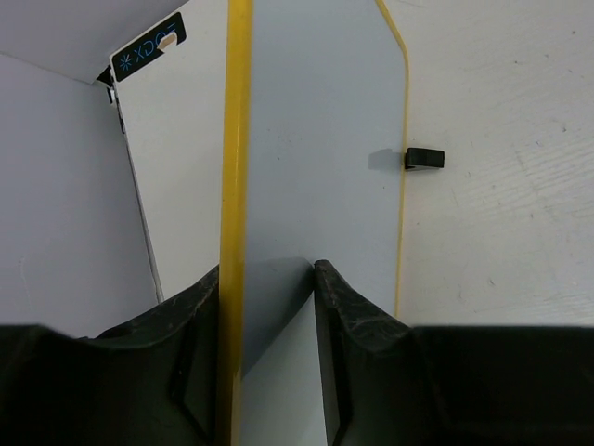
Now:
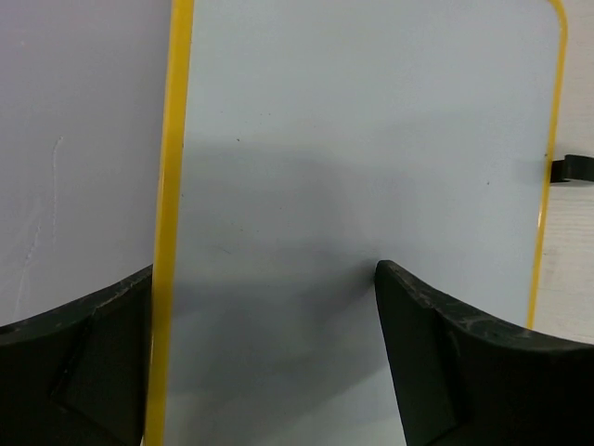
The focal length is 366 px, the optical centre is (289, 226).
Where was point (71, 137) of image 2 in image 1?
[32, 253]
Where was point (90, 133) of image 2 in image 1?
[46, 246]
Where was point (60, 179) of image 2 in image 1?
[31, 287]
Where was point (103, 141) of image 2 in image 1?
[57, 249]
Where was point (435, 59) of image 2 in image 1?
hidden
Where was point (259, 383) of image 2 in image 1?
hidden
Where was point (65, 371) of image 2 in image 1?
on the gripper
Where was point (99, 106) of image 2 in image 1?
[48, 225]
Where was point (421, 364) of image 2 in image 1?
on the gripper
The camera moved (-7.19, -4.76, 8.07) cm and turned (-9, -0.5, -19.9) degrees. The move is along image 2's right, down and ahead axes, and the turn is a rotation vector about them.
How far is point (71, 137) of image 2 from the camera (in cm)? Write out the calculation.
Match in image 1: (32, 253)
Lens distortion: small
Corrected for the turn = (32, 253) rotated by (9, 0.5, 19.9) degrees = (48, 107)
Disparity in y = 107 - 137 = -30 px
Pixels from centre = 107 - 226 = -119 px
Depth = (focal length * move down - pixels from centre * move ahead) / disparity = (366 * (-4.76) - (-119) * 8.07) / (-30) = (-1742.16 - (-960.33)) / (-30) = -781.83 / (-30) = 26.1 cm
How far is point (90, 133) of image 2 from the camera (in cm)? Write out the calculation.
Match in image 1: (46, 246)
Lens distortion: small
Corrected for the turn = (46, 246) rotated by (9, 0.5, 19.9) degrees = (63, 105)
Disparity in y = 105 - 133 = -28 px
Pixels from centre = 105 - 226 = -121 px
Depth = (focal length * move down - pixels from centre * move ahead) / disparity = (366 * (-4.76) - (-121) * 8.07) / (-28) = (-1742.16 - (-976.47)) / (-28) = -765.69 / (-28) = 27.3 cm
